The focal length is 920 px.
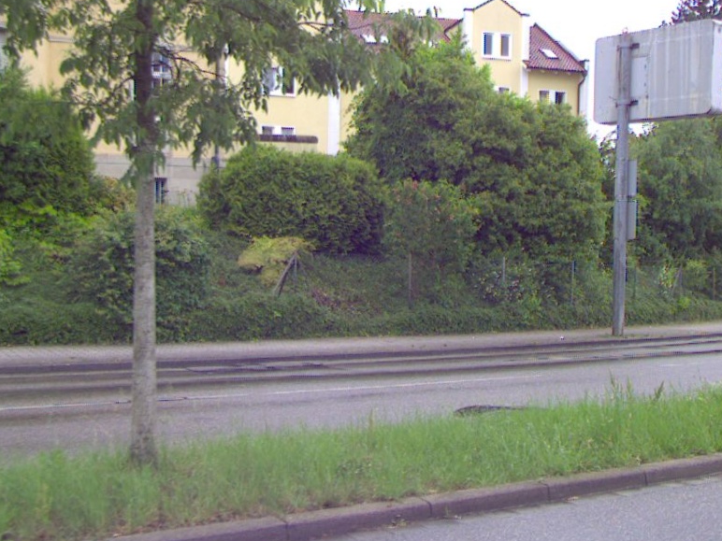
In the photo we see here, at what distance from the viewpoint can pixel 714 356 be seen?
53.3 ft

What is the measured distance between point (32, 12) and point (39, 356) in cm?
850

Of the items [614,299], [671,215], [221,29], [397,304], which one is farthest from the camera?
[671,215]

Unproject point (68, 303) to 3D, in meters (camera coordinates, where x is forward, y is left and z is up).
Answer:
(15.49, 4.93, -0.53)

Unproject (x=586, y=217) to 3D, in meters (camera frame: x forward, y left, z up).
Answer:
(23.86, -5.86, 1.34)

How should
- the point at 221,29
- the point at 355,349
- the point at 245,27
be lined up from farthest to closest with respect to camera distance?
the point at 355,349
the point at 221,29
the point at 245,27

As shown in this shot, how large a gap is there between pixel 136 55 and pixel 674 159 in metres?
28.2

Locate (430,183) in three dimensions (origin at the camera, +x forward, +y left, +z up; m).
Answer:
(19.82, -1.49, 1.79)

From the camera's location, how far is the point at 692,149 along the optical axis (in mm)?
32941

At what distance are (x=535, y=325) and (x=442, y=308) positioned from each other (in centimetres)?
274

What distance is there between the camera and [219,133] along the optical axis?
5.76 m

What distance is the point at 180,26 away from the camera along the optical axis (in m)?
5.00

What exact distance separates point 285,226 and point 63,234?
5.09 meters

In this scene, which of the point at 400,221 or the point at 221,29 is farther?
the point at 400,221

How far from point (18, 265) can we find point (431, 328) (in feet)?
27.8

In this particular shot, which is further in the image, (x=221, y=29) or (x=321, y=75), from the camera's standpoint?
(x=321, y=75)

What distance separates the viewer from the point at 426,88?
23.1 m

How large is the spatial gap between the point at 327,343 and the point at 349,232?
5.73 m

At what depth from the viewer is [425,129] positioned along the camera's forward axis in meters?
23.0

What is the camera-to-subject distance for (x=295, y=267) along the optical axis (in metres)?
20.2

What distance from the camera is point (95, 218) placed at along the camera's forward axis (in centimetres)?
1591

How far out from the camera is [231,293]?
1724cm

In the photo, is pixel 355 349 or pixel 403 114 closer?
pixel 355 349
